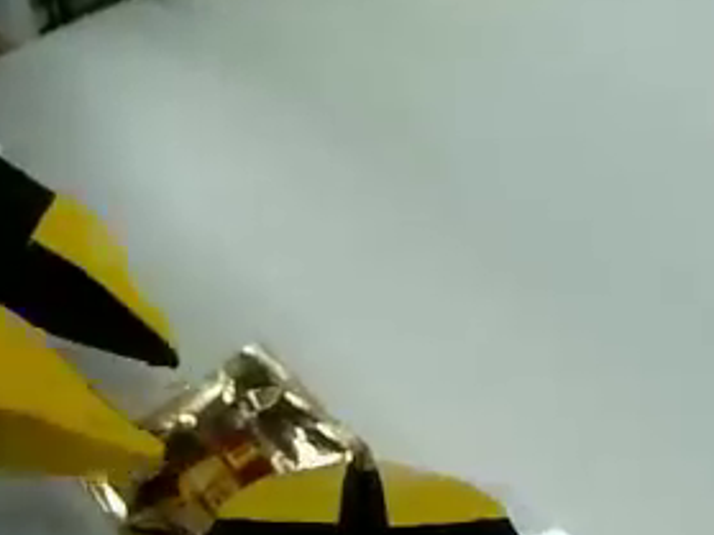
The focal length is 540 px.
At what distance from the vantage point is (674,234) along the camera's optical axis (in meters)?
0.179

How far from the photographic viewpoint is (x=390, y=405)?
14.2 cm

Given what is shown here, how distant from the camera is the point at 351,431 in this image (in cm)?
13.7

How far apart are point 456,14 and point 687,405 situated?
28.2 centimetres

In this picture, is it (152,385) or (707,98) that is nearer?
(152,385)

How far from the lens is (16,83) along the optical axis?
30.2 centimetres

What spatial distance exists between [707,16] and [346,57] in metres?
0.308

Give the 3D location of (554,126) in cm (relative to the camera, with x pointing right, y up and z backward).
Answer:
(8.9, 6.3, -22.7)

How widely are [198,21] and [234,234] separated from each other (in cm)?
22.5

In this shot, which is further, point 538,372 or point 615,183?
point 615,183

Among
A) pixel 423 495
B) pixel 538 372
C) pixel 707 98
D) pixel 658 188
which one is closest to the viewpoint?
pixel 423 495

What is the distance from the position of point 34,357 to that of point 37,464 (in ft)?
0.066

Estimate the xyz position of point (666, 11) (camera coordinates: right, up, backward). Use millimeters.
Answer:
(241, 195, -337)

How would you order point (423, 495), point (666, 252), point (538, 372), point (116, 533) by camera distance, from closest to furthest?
point (423, 495) < point (116, 533) < point (538, 372) < point (666, 252)

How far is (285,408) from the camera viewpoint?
0.467 feet

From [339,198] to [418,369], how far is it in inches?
3.09

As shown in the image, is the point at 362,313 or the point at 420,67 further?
the point at 420,67

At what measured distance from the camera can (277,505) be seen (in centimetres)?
9.0

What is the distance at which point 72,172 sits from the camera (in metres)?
0.222

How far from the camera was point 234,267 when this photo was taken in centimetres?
17.9

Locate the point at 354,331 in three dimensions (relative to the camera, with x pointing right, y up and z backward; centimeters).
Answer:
(-0.1, -1.9, -15.9)

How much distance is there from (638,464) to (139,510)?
0.129 m

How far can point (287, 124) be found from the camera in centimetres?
23.6
